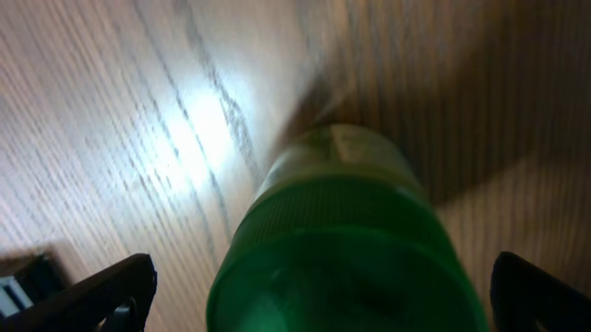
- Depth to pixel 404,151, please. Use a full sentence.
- Relative to the camera, pixel 404,151 sits at a depth of 5.4 inches.
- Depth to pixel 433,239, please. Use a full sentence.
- Relative to the camera, pixel 433,239 sits at a depth of 2.5 inches.
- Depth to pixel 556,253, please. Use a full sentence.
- Relative to the camera, pixel 556,253 sits at a depth of 5.8 inches.
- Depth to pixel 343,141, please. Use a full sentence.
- Relative to the camera, pixel 343,141 sits at a depth of 4.3 inches.
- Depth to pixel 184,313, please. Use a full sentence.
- Relative to the camera, pixel 184,313 sits at a depth of 7.6 inches.
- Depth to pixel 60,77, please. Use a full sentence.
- Relative to the camera, pixel 60,77 sits at a depth of 5.6 inches.
